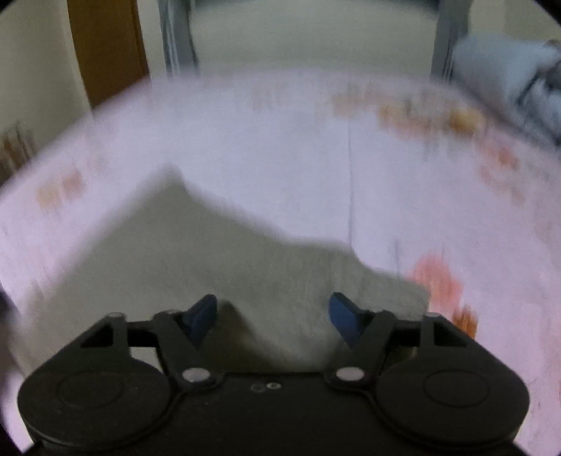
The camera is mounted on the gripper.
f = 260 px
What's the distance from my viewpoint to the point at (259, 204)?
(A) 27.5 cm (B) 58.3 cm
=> A
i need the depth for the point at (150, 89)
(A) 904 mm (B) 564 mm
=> A
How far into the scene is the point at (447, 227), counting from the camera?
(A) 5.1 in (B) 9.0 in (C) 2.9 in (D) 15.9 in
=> B
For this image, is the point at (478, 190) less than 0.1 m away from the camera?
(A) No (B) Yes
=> A
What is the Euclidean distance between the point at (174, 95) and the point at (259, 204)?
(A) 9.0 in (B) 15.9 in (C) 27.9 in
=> C
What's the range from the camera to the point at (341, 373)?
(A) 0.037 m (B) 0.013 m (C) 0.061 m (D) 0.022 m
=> C
